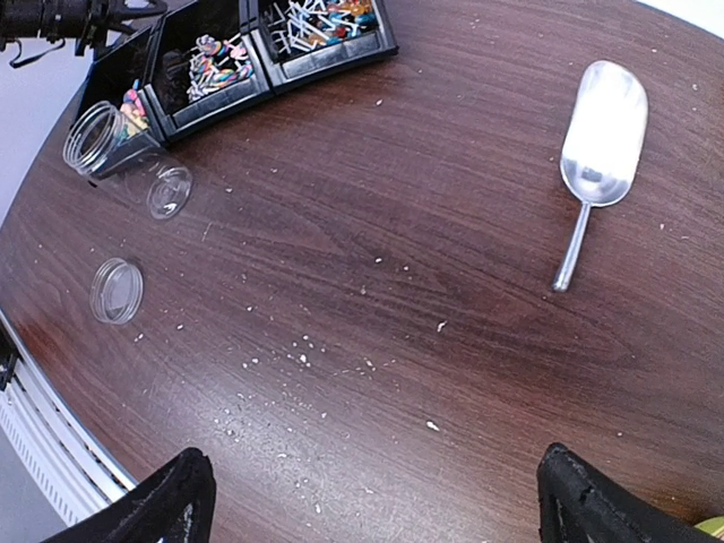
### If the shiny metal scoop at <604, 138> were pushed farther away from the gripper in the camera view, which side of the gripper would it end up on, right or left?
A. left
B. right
B

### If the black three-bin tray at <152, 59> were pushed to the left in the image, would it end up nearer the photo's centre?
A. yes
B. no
B

